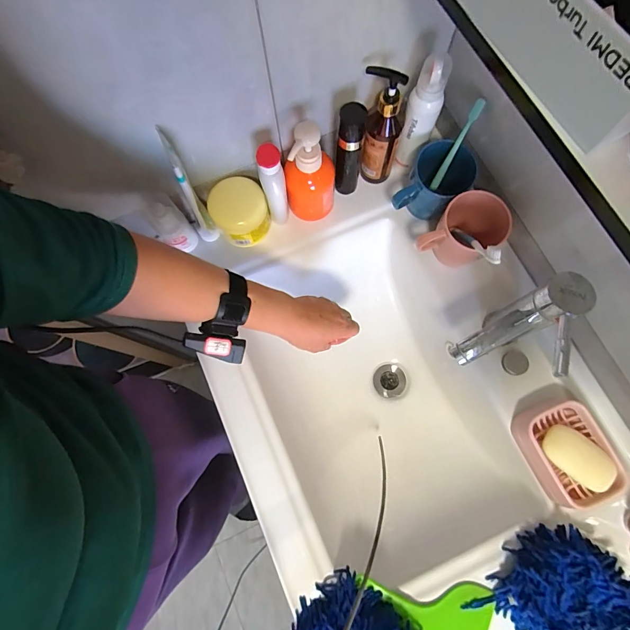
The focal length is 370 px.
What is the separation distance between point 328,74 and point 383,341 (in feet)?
1.377

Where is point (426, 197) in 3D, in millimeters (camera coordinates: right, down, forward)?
(161, -170, 534)

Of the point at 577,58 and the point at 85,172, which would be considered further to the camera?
the point at 85,172

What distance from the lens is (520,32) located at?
24.9 centimetres

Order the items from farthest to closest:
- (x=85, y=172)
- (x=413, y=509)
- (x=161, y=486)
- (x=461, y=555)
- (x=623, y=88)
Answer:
1. (x=413, y=509)
2. (x=461, y=555)
3. (x=85, y=172)
4. (x=161, y=486)
5. (x=623, y=88)

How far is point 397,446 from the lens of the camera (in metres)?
0.627

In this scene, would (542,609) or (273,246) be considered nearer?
(542,609)

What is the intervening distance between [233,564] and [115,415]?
107.2cm

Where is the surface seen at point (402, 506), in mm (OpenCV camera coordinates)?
(132, 290, 559)

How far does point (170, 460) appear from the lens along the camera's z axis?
0.412 meters

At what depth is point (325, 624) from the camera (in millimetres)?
423

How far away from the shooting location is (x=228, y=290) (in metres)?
0.410

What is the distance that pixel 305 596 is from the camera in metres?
0.458

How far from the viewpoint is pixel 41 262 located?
23.9cm

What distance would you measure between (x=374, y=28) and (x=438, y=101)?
114 mm

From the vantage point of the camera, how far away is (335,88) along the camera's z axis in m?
0.475

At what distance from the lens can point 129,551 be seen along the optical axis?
27.9 centimetres

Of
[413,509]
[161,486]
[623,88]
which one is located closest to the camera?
[623,88]

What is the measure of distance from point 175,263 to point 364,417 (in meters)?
0.417

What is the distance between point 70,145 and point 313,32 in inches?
11.24

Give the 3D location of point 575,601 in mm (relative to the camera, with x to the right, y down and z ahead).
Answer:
(291, 321, 414)

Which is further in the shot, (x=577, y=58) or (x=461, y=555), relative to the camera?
(x=461, y=555)

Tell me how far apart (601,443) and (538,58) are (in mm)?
457
